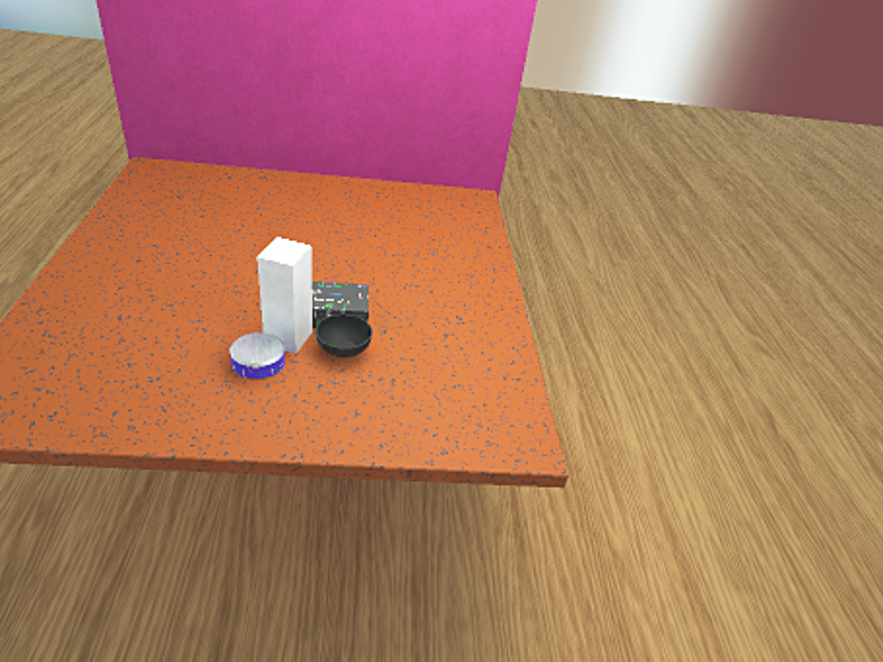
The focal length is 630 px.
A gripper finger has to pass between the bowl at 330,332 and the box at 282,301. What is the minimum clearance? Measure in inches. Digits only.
0.8
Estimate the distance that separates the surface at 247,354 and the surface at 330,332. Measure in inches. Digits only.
6.3
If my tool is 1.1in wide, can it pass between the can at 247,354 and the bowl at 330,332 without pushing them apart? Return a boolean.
True
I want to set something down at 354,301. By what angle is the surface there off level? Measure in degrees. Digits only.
2
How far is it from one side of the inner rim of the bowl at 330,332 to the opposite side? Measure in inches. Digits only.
3.6
